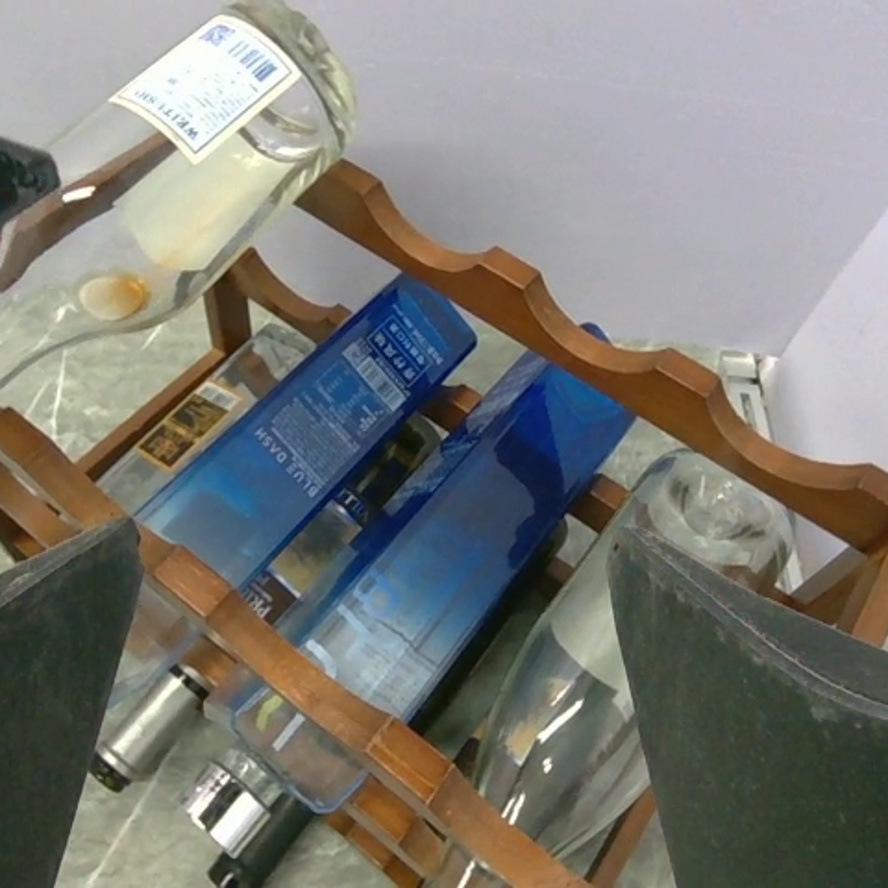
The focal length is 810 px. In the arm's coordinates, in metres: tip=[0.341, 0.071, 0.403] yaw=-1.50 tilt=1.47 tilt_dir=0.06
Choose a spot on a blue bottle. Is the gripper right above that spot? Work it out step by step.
Blue bottle: at (383, 629)
Spot straight below the gripper: (363, 736)
Error right in the image ≈ 0.008 m
Error up in the image ≈ 0.061 m
Image right, in the arm's axes = (cos(yaw), sin(yaw)) = (cos(-1.50), sin(-1.50)) = (0.071, -0.997)
Image up, in the arm's axes = (-sin(yaw), cos(yaw)) = (0.997, 0.071)
Move = error right × image right + error up × image up = 0.008 × (0.071, -0.997) + 0.061 × (0.997, 0.071) = (0.061, -0.004) m
Target = tip + move = (0.341, 0.071) + (0.061, -0.004) = (0.402, 0.067) m
Distance to move = √(0.061² + (-0.004)²) = 0.061 m
Lined up (within 0.02 m)? 0.061 ≥ 0.02, so no
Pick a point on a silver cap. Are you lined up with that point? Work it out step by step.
Silver cap: at (226, 809)
Spot straight below the gripper: (363, 736)
Error right in the image ≈ -0.053 m
Error up in the image ≈ -0.011 m
Image right, in the arm's axes = (cos(yaw), sin(yaw)) = (cos(-1.50), sin(-1.50)) = (0.071, -0.997)
Image up, in the arm's axes = (-sin(yaw), cos(yaw)) = (0.997, 0.071)
Move = error right × image right + error up × image up = -0.053 × (0.071, -0.997) + (-0.011) × (0.997, 0.071) = (-0.015, 0.052) m
Target = tip + move = (0.341, 0.071) + (-0.015, 0.052) = (0.326, 0.123) m
Distance to move = √((-0.015)² + 0.052²) = 0.054 m
Lined up (within 0.02 m)? 0.054 ≥ 0.02, so no
